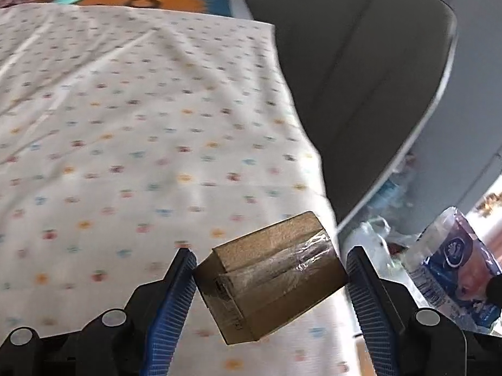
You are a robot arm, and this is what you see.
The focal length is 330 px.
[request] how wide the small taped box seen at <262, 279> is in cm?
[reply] 3.2 centimeters
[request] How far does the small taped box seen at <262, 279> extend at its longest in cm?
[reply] 4.8 centimeters
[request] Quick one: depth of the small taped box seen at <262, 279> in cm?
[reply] 9.9 centimeters
